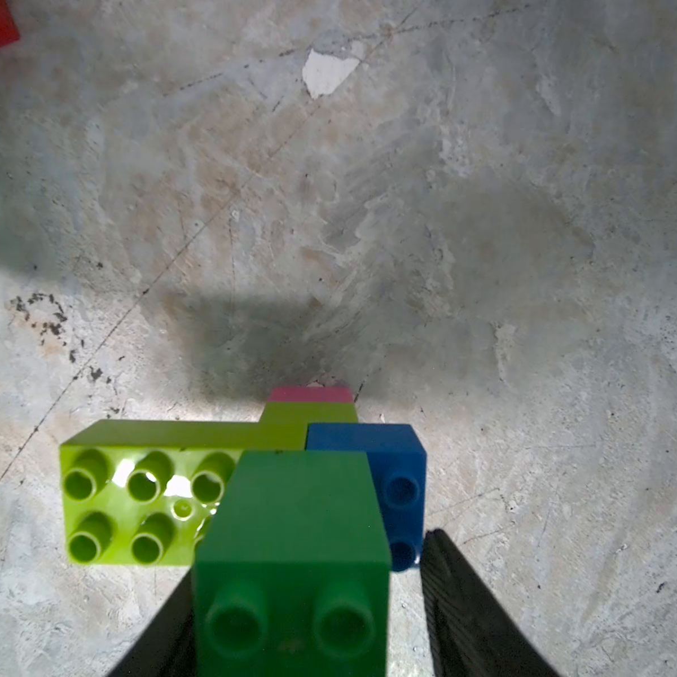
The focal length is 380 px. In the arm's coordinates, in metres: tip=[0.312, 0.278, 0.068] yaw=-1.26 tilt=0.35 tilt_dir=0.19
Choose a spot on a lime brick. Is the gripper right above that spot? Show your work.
Lime brick: at (147, 497)
Going straight down, the gripper lands at: (318, 446)
Gap right in the picture ≈ -0.046 m
Gap up in the picture ≈ 0.010 m (as if seen from straight overhead; perspective puts the point's pixel below the landing spot)
Picture right, in the arm's axes = (cos(yaw), sin(yaw)) = (cos(-1.26), sin(-1.26)) = (0.306, -0.952)
Picture up, in the arm's axes = (-sin(yaw), cos(yaw)) = (0.952, 0.306)
Move = gap right * picture right + gap up * picture up = -0.046 * (0.306, -0.952) + 0.010 * (0.952, 0.306) = (-0.005, 0.047) m
Goal = tip + move = (0.312, 0.278) + (-0.005, 0.047) = (0.307, 0.325) m
Distance to move = sqrt((-0.005)^2 + 0.047^2) = 0.047 m
Lined up (within 0.02 m)? 0.047 >= 0.02, so no
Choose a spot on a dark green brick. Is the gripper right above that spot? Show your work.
Dark green brick: at (292, 556)
Going straight down, the gripper lands at: (318, 446)
Gap right in the picture ≈ -0.006 m
Gap up in the picture ≈ 0.023 m (as if seen from straight overhead; perspective puts the point's pixel below the landing spot)
Picture right, in the arm's axes = (cos(yaw), sin(yaw)) = (cos(-1.26), sin(-1.26)) = (0.306, -0.952)
Picture up, in the arm's axes = (-sin(yaw), cos(yaw)) = (0.952, 0.306)
Move = gap right * picture right + gap up * picture up = -0.006 * (0.306, -0.952) + 0.023 * (0.952, 0.306) = (0.020, 0.013) m
Goal = tip + move = (0.312, 0.278) + (0.020, 0.013) = (0.332, 0.291) m
Distance to move = sqrt(0.020^2 + 0.013^2) = 0.024 m
Lined up (within 0.02 m)? 0.024 >= 0.02, so no
